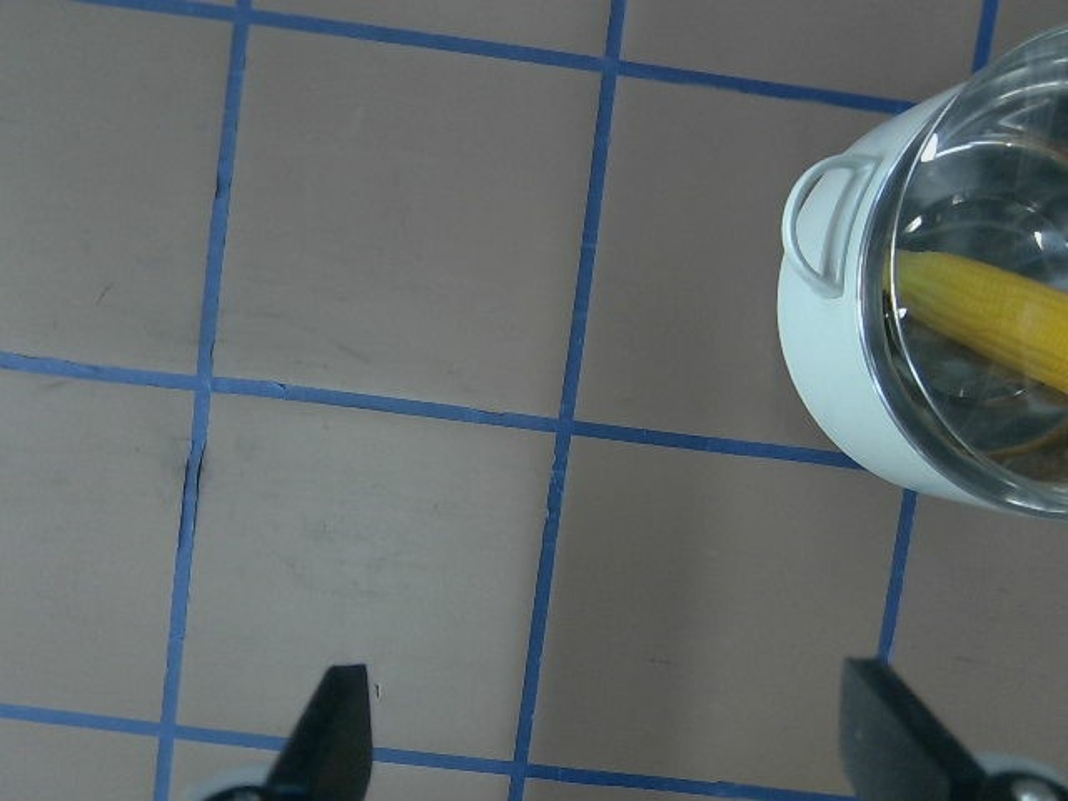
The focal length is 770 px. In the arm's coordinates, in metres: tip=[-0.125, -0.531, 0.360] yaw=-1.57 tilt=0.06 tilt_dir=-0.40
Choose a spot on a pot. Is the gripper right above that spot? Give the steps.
Pot: pixel (833, 384)
Spot straight below the gripper: (544, 464)
Gap right in the picture: about 0.163 m
Gap up in the picture: about 0.053 m
Picture right, in the arm's axes = (cos(yaw), sin(yaw)) = (cos(-1.57), sin(-1.57)) = (0.001, -1.000)
Picture up, in the arm's axes = (-sin(yaw), cos(yaw)) = (1.000, 0.001)
Move = gap right * picture right + gap up * picture up = 0.163 * (0.001, -1.000) + 0.053 * (1.000, 0.001) = (0.053, -0.163) m
New position = tip + move = (-0.125, -0.531) + (0.053, -0.163) = (-0.072, -0.694) m
Distance to move = sqrt(0.053^2 + (-0.163)^2) = 0.171 m
Lined up (within 0.02 m)? 0.171 >= 0.02, so no
